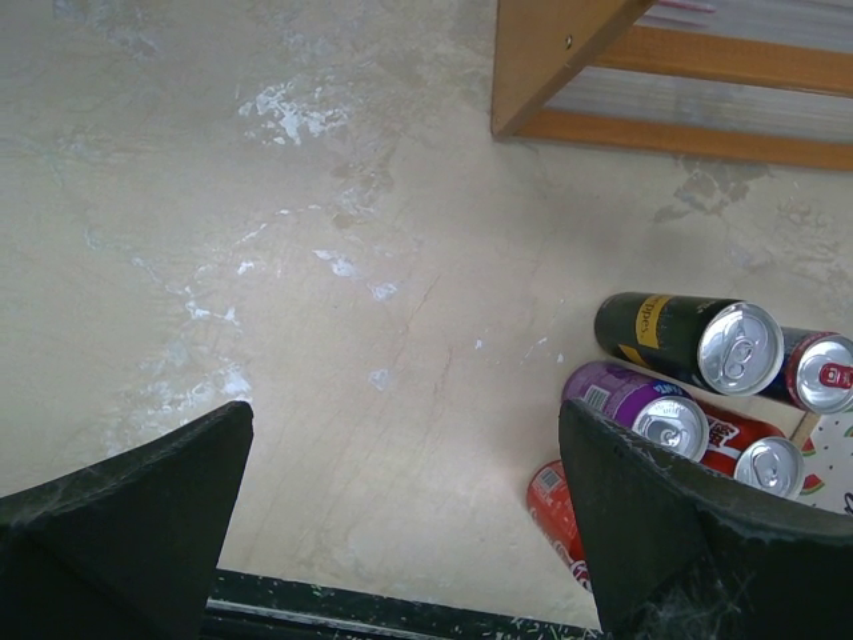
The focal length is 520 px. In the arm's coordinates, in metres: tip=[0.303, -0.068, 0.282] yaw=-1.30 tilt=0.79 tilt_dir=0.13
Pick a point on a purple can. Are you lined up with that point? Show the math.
Purple can: pixel (653, 407)
Where the gripper would land if it went straight down: (370, 339)
Offset right in the picture ≈ 0.174 m
Offset up in the picture ≈ -0.037 m
Picture right, in the arm's axes = (cos(yaw), sin(yaw)) = (cos(-1.30), sin(-1.30)) = (0.267, -0.964)
Picture up, in the arm's axes = (-sin(yaw), cos(yaw)) = (0.964, 0.267)
Move = offset right * picture right + offset up * picture up = 0.174 * (0.267, -0.964) + (-0.037) * (0.964, 0.267) = (0.011, -0.178) m
Goal = tip + move = (0.303, -0.068) + (0.011, -0.178) = (0.314, -0.246) m
Distance to move = sqrt(0.011^2 + (-0.178)^2) = 0.178 m
Lined up (within 0.02 m)? 0.178 >= 0.02, so no
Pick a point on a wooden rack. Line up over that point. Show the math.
Wooden rack: pixel (549, 39)
Where the gripper would land if it went straight down: (370, 339)
Offset right in the picture ≈ 0.092 m
Offset up in the picture ≈ 0.174 m
Picture right, in the arm's axes = (cos(yaw), sin(yaw)) = (cos(-1.30), sin(-1.30)) = (0.267, -0.964)
Picture up, in the arm's axes = (-sin(yaw), cos(yaw)) = (0.964, 0.267)
Move = offset right * picture right + offset up * picture up = 0.092 * (0.267, -0.964) + 0.174 * (0.964, 0.267) = (0.192, -0.042) m
Goal = tip + move = (0.303, -0.068) + (0.192, -0.042) = (0.495, -0.110) m
Distance to move = sqrt(0.192^2 + (-0.042)^2) = 0.197 m
Lined up before moving (within 0.02 m)? 0.197 >= 0.02, so no
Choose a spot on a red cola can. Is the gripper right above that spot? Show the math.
Red cola can: pixel (751, 450)
Where the gripper would land if it went straight down: (370, 339)
Offset right in the picture ≈ 0.245 m
Offset up in the picture ≈ -0.067 m
Picture right, in the arm's axes = (cos(yaw), sin(yaw)) = (cos(-1.30), sin(-1.30)) = (0.267, -0.964)
Picture up, in the arm's axes = (-sin(yaw), cos(yaw)) = (0.964, 0.267)
Move = offset right * picture right + offset up * picture up = 0.245 * (0.267, -0.964) + (-0.067) * (0.964, 0.267) = (0.001, -0.254) m
Goal = tip + move = (0.303, -0.068) + (0.001, -0.254) = (0.304, -0.322) m
Distance to move = sqrt(0.001^2 + (-0.254)^2) = 0.254 m
Lined up (within 0.02 m)? 0.254 >= 0.02, so no
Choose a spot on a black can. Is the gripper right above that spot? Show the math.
Black can: pixel (717, 346)
Where the gripper would land if it went straight down: (370, 339)
Offset right in the picture ≈ 0.192 m
Offset up in the picture ≈ 0.006 m
Picture right, in the arm's axes = (cos(yaw), sin(yaw)) = (cos(-1.30), sin(-1.30)) = (0.267, -0.964)
Picture up, in the arm's axes = (-sin(yaw), cos(yaw)) = (0.964, 0.267)
Move = offset right * picture right + offset up * picture up = 0.192 * (0.267, -0.964) + 0.006 * (0.964, 0.267) = (0.057, -0.183) m
Goal = tip + move = (0.303, -0.068) + (0.057, -0.183) = (0.360, -0.251) m
Distance to move = sqrt(0.057^2 + (-0.183)^2) = 0.192 m
Lined up (within 0.02 m)? 0.192 >= 0.02, so no
